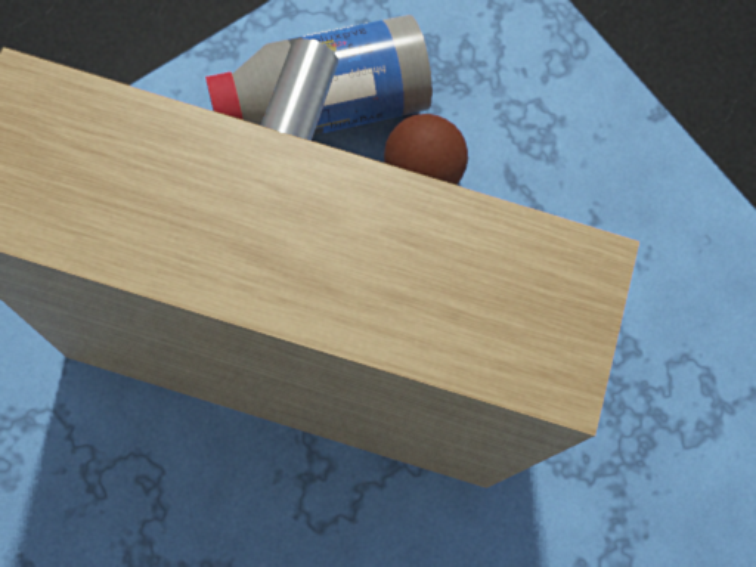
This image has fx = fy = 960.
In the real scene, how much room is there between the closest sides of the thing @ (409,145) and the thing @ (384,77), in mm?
about 4 mm
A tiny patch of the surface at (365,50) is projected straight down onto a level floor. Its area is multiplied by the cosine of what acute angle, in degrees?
about 1 deg
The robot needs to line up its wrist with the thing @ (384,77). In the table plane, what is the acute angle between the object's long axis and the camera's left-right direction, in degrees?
about 15 deg
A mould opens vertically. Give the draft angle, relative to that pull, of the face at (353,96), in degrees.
about 39 deg
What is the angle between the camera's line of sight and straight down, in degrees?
about 17 deg
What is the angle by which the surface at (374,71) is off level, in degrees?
about 27 deg
